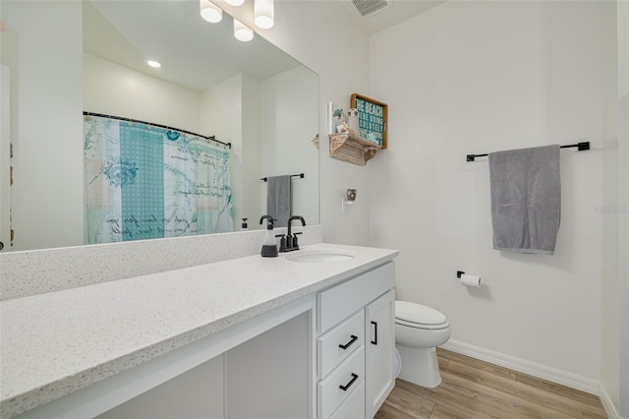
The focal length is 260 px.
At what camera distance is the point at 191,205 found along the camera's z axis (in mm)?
1156

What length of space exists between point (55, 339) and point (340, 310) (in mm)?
808

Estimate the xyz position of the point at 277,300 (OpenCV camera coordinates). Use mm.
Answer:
(-104, 257, 733)

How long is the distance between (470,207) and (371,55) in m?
1.65

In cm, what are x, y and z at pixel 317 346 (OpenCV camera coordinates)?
(1, 49, 92)

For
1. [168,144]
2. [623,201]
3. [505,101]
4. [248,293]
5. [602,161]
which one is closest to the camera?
[248,293]

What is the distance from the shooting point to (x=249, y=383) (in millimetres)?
1078

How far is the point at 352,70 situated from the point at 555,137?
5.06 feet

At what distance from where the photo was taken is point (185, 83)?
1.13m

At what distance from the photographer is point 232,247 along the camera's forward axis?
128 cm

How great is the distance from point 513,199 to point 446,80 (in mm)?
1058

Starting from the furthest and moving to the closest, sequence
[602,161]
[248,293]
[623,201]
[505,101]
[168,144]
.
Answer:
[505,101], [602,161], [623,201], [168,144], [248,293]

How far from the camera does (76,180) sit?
0.84 meters

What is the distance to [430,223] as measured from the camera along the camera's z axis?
7.02 feet

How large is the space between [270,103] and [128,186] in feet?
3.01

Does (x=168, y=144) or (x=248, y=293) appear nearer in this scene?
(x=248, y=293)

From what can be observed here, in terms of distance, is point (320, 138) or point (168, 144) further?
point (320, 138)

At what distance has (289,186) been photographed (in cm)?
166

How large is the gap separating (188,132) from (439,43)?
2.10 m

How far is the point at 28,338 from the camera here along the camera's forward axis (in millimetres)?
492

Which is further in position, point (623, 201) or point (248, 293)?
point (623, 201)

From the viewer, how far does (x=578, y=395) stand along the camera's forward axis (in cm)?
154

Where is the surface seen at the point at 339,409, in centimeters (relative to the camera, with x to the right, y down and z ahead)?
(10, 79, 103)
